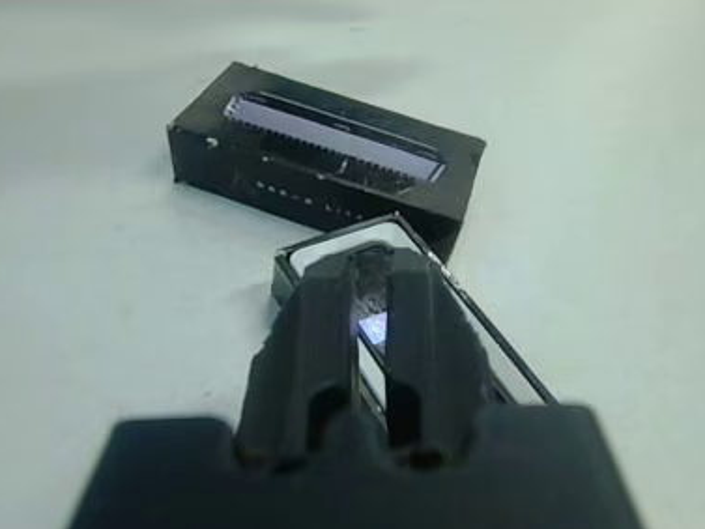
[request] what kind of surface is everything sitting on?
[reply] a plain, pale surface
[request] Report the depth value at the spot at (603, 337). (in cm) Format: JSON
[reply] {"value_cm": 20.0}
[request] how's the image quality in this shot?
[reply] it's fairly soft and low-res, with the nearest part of the gripper blurred.
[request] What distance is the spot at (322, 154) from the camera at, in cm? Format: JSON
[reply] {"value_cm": 20.5}
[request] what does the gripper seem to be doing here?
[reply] reaching for a box-like item
